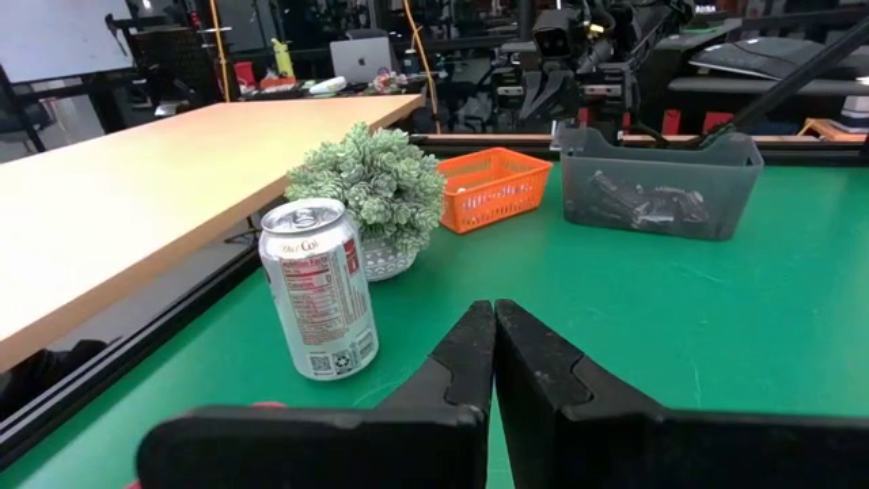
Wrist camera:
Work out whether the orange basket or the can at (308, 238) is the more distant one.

orange basket

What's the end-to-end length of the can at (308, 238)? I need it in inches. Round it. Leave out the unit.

5

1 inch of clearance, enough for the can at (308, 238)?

no

